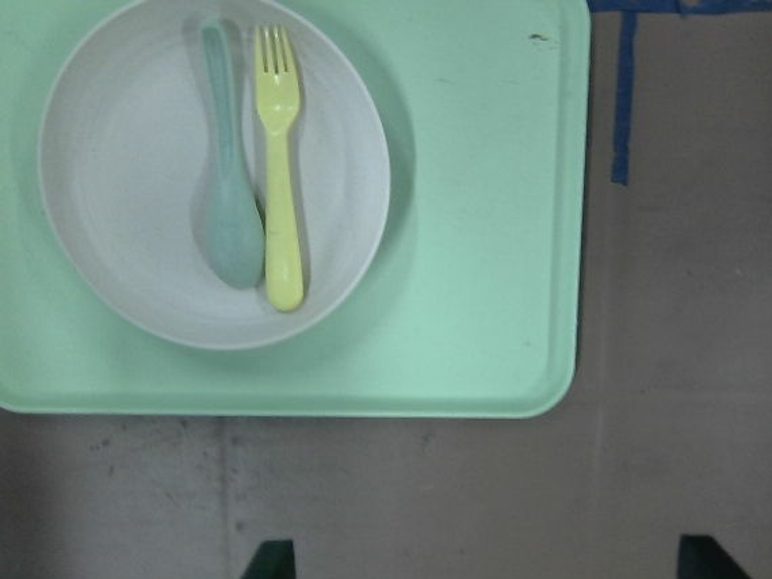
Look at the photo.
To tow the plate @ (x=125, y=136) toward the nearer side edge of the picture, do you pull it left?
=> yes
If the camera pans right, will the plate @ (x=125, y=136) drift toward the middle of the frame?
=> no
